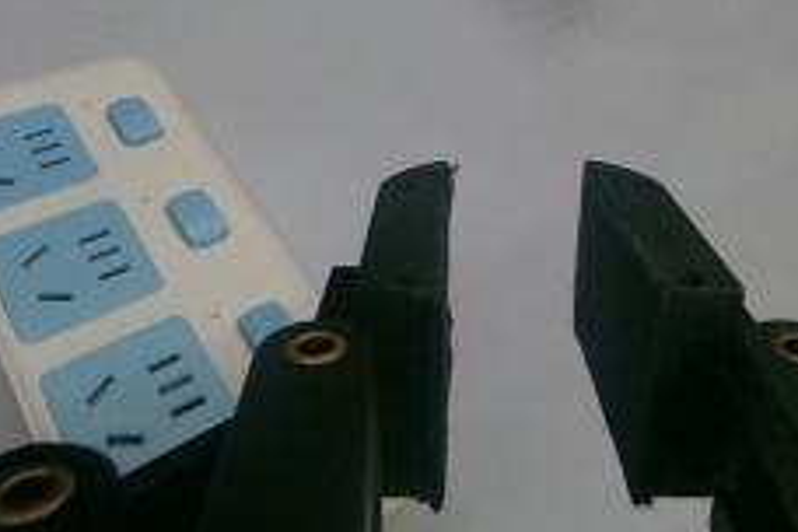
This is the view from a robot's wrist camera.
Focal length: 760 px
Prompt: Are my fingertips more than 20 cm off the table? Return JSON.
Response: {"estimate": false}

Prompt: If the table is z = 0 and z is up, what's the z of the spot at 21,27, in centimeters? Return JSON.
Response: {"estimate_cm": 0.0}

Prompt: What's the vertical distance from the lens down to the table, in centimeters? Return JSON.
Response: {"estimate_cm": 20.2}

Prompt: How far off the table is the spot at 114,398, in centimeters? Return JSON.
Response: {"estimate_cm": 3.1}

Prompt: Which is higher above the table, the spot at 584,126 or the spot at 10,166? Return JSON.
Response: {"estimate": "spot at 10,166"}

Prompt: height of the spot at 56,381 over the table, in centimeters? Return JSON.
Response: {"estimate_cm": 3.2}

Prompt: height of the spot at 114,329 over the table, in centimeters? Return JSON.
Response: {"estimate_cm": 3.1}

